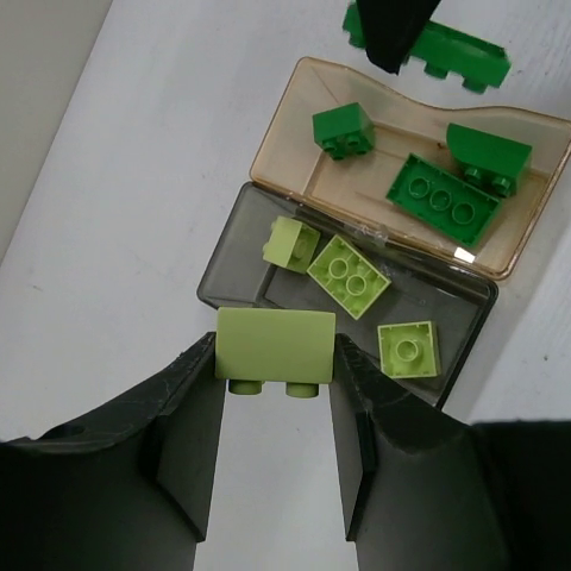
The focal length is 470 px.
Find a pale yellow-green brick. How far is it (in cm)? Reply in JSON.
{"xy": [275, 345], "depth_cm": 12.3}
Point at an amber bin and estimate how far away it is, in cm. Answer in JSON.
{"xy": [541, 202], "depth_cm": 26.3}
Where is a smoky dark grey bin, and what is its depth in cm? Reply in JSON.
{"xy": [220, 268], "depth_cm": 29.2}
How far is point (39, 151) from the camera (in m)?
0.460
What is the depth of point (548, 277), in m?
0.265
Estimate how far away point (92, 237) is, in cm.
42.9
